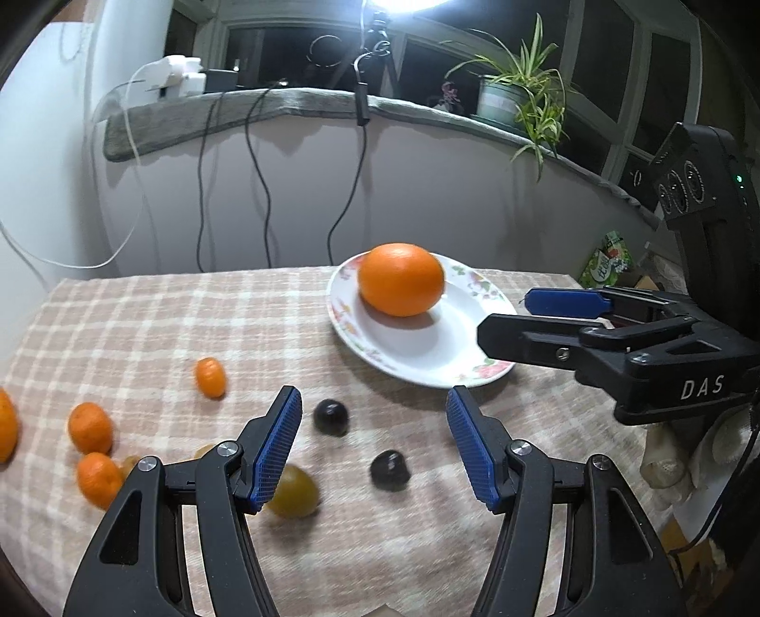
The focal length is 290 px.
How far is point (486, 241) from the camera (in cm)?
57.7
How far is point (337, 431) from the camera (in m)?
0.177
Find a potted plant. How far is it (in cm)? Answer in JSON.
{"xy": [521, 110], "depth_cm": 32.3}
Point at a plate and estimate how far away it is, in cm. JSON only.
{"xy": [433, 350], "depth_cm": 24.8}
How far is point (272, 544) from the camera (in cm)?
11.7
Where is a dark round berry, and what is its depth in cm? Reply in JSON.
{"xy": [331, 414], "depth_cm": 17.2}
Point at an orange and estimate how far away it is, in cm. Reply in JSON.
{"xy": [402, 281], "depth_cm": 23.3}
